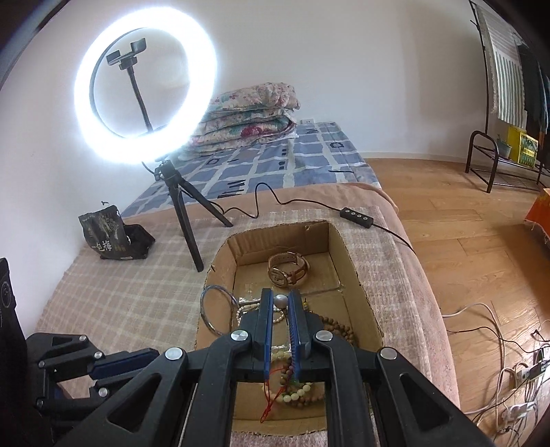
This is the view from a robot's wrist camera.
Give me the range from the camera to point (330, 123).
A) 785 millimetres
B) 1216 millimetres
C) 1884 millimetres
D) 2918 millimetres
B) 1216 millimetres
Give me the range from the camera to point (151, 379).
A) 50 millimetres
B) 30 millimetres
A) 50 millimetres
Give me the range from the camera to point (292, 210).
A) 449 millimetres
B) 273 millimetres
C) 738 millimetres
A) 449 millimetres
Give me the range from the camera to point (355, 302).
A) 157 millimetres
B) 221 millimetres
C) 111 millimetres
B) 221 millimetres
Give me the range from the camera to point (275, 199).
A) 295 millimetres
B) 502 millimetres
B) 502 millimetres
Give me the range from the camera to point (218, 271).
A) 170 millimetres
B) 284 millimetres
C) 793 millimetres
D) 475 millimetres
B) 284 millimetres
